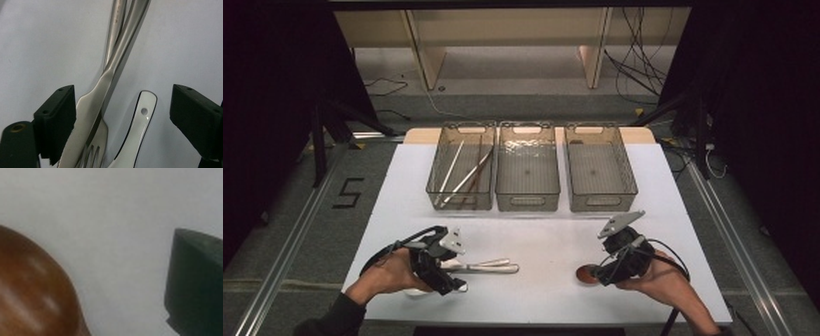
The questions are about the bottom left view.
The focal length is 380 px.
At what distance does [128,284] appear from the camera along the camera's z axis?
6.99 inches

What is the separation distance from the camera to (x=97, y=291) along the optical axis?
174 mm

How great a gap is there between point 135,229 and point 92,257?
0.024 meters

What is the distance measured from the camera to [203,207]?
0.633ft

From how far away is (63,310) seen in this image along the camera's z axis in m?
0.151

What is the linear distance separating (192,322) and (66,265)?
0.086m

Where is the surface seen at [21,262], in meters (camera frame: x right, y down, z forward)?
(-0.036, 0.004, 0.149)

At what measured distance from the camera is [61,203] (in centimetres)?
17.6

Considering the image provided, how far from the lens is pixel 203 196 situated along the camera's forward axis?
0.194m

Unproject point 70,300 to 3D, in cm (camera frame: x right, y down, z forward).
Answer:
(-1.7, 2.0, 15.4)

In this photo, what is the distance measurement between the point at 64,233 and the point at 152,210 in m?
0.043

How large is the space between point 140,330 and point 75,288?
1.32 inches

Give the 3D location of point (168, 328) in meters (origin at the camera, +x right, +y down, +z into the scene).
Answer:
(0.023, 0.033, 0.179)

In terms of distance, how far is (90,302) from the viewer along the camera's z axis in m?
0.172

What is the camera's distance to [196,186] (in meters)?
0.194

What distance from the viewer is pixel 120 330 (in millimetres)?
173

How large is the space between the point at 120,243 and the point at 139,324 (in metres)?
0.037

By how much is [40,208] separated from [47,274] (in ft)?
0.122
